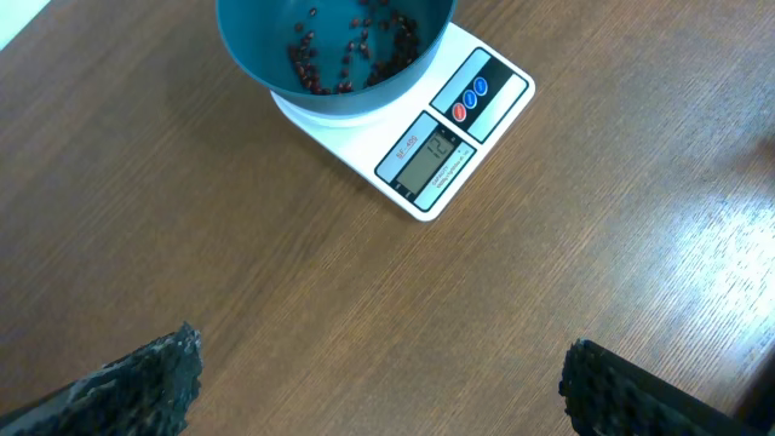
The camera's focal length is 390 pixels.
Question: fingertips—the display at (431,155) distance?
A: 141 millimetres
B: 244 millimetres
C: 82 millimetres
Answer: B

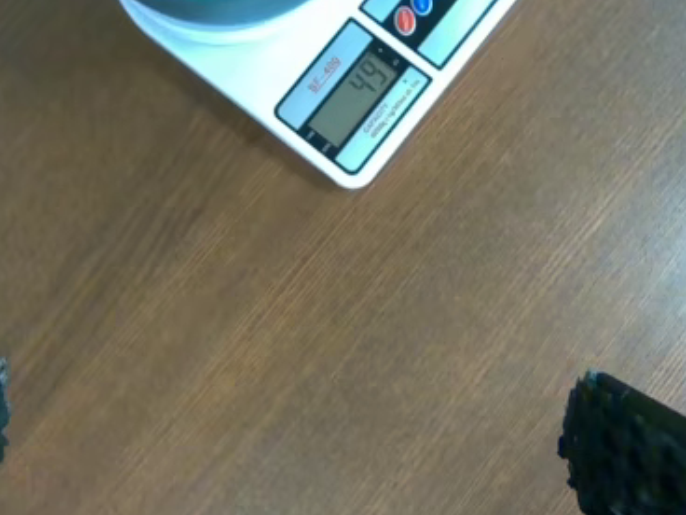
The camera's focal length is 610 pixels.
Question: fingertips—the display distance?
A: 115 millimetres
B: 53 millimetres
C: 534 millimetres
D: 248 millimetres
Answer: D

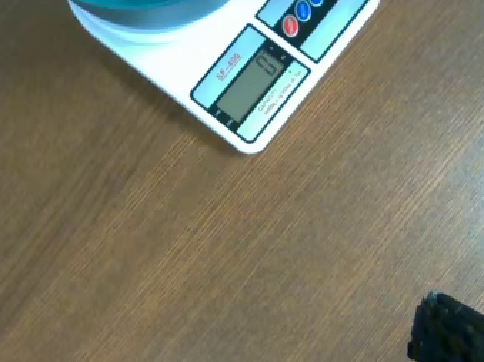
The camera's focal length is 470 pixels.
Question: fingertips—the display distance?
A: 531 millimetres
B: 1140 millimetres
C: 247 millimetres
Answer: C

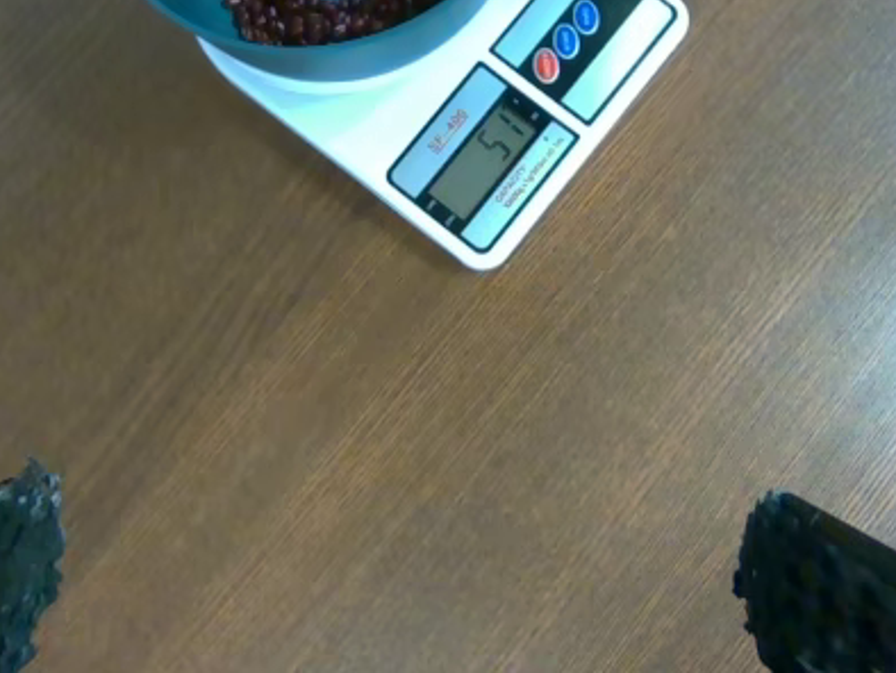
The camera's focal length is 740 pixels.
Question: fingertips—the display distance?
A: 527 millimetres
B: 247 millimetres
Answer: B

